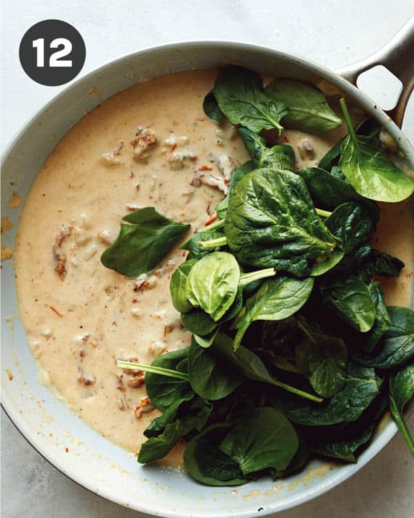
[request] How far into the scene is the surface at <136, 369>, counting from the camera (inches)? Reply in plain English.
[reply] The camera is separated from the surface at <136, 369> by 24.0 in.
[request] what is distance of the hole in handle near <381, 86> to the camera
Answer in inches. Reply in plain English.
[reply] The depth of the hole in handle near <381, 86> is 25.1 in.
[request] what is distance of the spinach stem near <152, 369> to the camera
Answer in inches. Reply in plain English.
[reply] From the lens, the spinach stem near <152, 369> is about 23.4 in away.
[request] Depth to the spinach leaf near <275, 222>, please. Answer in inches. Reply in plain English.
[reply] Looking through the camera, the spinach leaf near <275, 222> is about 22.0 in away.
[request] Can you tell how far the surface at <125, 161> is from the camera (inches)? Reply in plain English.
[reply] The surface at <125, 161> lies at roughly 24.4 in from the camera.
